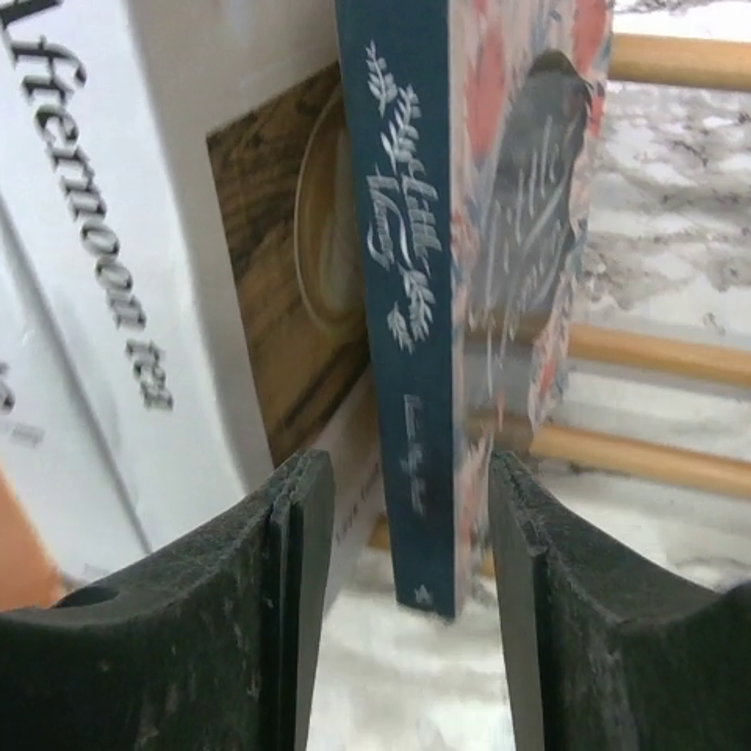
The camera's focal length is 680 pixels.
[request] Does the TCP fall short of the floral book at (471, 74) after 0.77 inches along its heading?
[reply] yes
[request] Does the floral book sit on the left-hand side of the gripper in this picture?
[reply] no
